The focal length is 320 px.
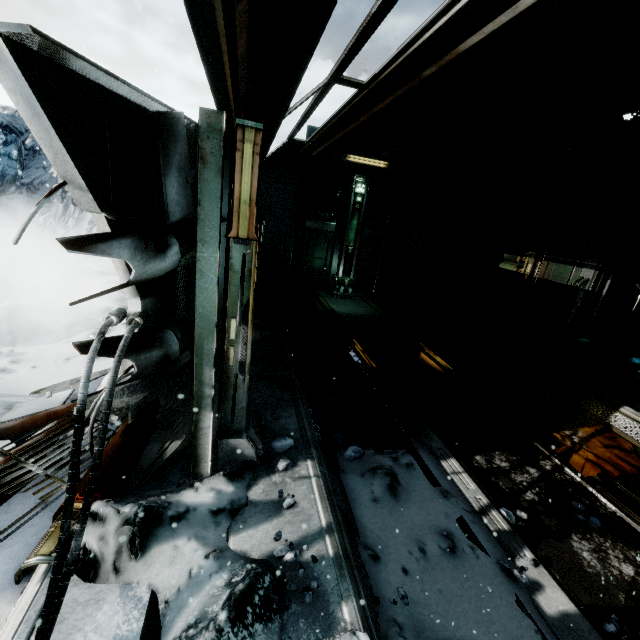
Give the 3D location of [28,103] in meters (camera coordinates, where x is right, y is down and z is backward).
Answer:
(-1.23, -0.91, -1.35)

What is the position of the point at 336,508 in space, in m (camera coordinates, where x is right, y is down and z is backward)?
(0.14, 1.60, -2.71)

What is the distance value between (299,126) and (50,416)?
18.0 feet

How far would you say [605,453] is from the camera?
4.41 meters

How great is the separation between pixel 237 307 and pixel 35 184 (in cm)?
1517

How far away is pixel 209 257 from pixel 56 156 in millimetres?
866

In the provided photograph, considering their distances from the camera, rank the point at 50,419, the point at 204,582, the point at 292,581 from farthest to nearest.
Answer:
the point at 50,419 > the point at 292,581 > the point at 204,582

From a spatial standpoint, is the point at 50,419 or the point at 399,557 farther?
the point at 50,419

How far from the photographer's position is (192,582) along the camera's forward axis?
6.24 ft

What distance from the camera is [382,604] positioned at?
7.36 ft

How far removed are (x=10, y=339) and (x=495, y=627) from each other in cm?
695

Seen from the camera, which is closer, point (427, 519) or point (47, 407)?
point (427, 519)

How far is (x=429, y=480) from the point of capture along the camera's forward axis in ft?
11.8

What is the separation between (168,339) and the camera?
242 centimetres

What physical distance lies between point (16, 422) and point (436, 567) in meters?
4.05

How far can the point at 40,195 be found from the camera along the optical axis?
1205 centimetres

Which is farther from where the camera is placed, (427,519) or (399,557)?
(427,519)

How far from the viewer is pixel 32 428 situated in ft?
10.1

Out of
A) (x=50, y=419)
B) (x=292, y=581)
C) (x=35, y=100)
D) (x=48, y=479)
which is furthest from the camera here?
(x=50, y=419)

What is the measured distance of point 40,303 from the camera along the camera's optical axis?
641cm

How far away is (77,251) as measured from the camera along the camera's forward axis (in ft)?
5.69

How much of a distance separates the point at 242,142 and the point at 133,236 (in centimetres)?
91

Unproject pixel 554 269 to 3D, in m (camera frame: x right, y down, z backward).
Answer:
(6.22, -1.34, -8.49)
